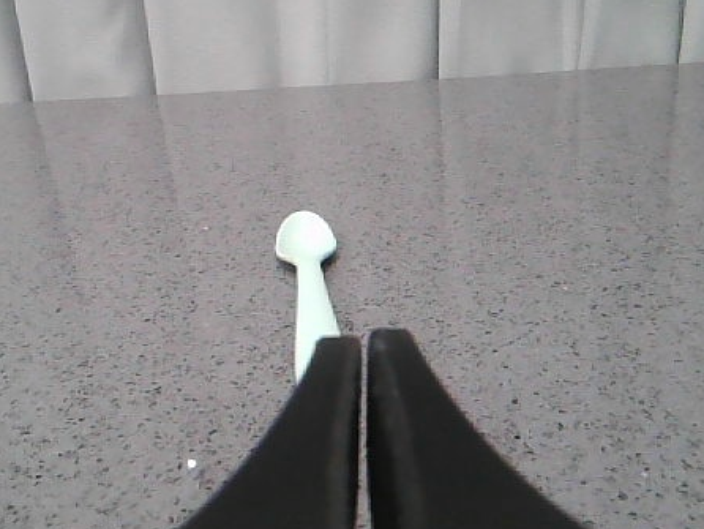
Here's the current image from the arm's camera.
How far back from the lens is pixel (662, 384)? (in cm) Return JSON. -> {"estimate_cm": 30.8}
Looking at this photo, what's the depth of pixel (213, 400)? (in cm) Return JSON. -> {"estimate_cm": 31.7}
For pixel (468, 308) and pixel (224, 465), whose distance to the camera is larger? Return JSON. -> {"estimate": "pixel (468, 308)"}
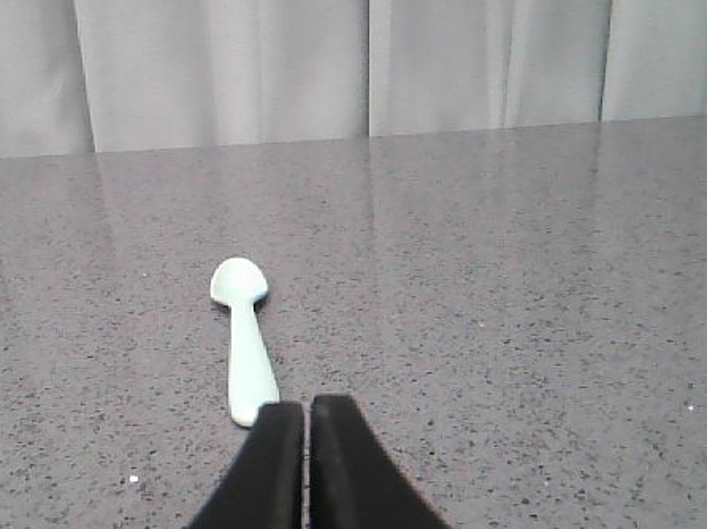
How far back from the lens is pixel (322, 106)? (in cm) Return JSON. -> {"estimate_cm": 76.7}
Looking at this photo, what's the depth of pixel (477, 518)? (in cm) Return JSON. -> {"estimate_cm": 27.7}
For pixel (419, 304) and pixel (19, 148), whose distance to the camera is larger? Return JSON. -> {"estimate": "pixel (19, 148)"}
